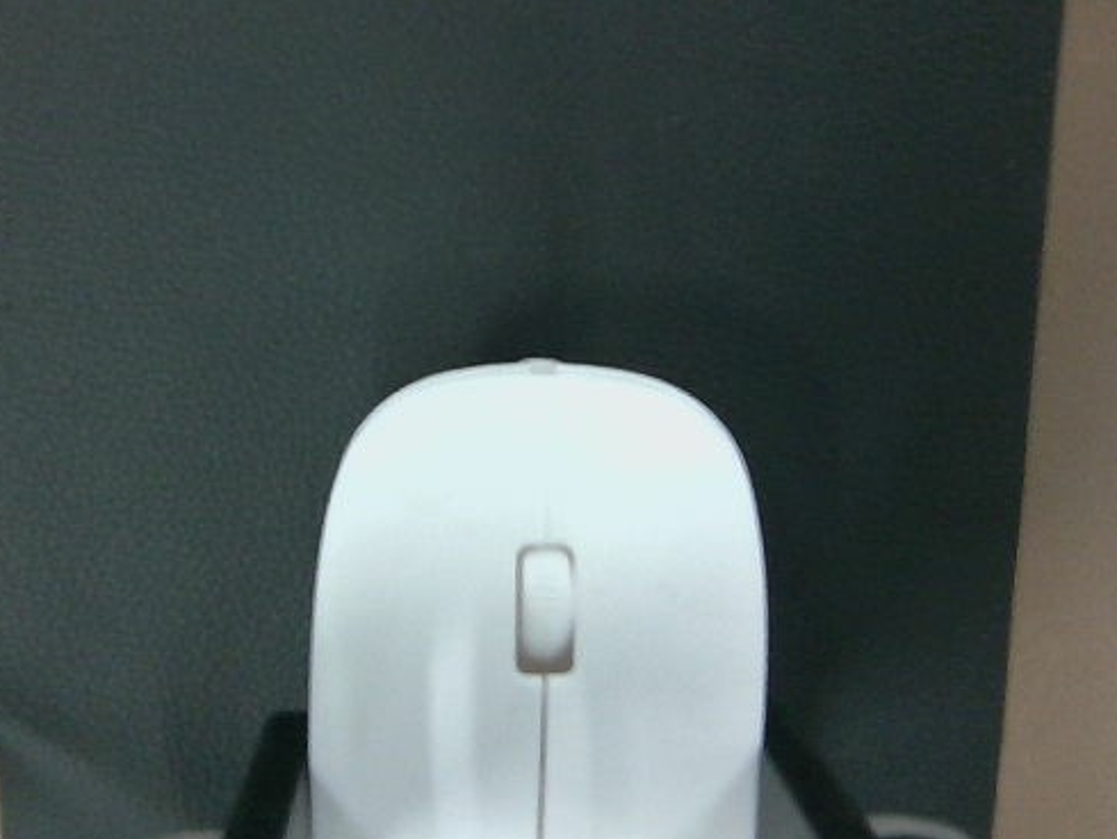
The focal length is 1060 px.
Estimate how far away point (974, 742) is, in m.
0.171
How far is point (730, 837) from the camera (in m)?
0.139
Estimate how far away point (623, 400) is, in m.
0.138
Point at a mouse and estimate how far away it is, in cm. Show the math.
Pixel: (539, 657)
Endpoints: (311, 642), (764, 642)
Size in pixels = 764 - 311 = 453 px
Physical size ≈ 5.9 cm
Distance = focal length · physical size / size in pixels = 1060 · 5.9 / 453 = 13.8 cm
